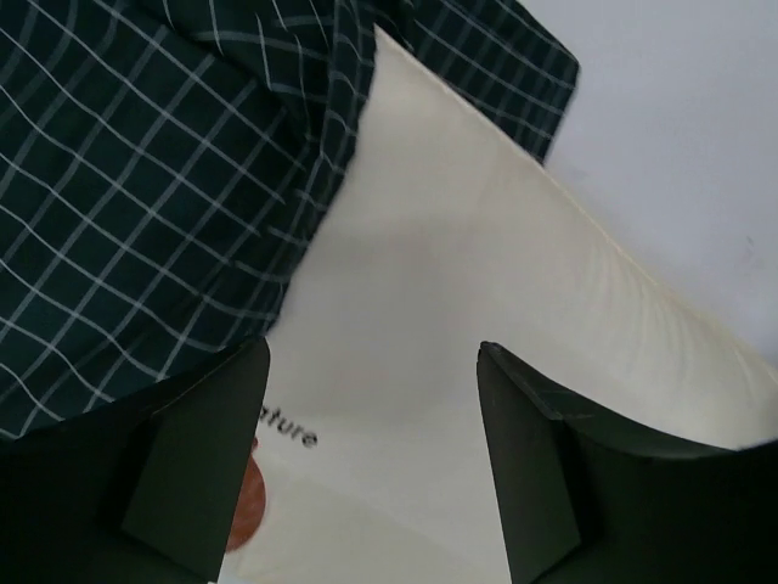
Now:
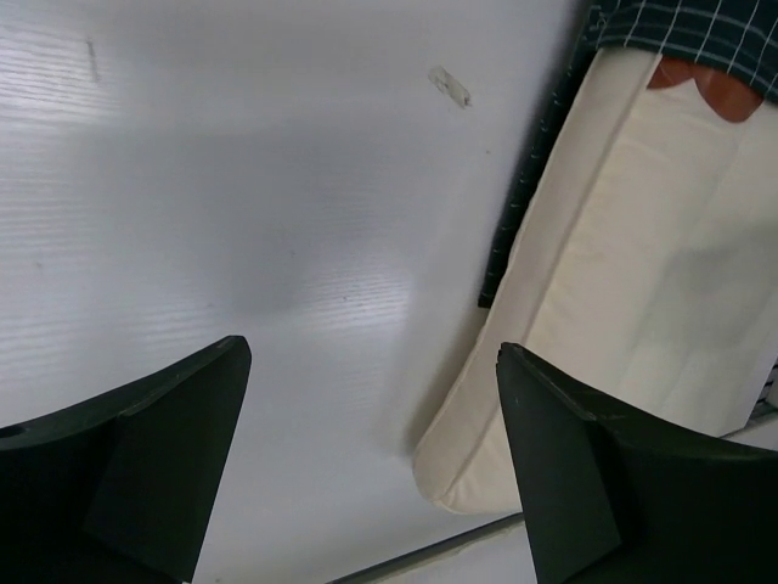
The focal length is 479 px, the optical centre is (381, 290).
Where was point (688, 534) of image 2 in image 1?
on the gripper
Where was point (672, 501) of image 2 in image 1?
on the gripper
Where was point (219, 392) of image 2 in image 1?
on the gripper
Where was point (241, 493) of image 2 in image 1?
out of view
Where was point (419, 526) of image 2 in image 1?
out of view
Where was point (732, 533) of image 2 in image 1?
on the gripper
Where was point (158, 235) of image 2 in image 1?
hidden
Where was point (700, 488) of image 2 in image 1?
on the gripper
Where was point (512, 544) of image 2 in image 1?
out of view
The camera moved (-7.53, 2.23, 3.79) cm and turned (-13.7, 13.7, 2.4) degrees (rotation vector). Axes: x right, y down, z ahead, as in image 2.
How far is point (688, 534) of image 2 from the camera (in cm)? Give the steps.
Match in image 1: it moves with the camera, so can't triangulate
Depth by eye ~ 5.7 cm
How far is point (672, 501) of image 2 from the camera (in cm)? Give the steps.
Match in image 1: it moves with the camera, so can't triangulate
Depth by eye ~ 5.7 cm
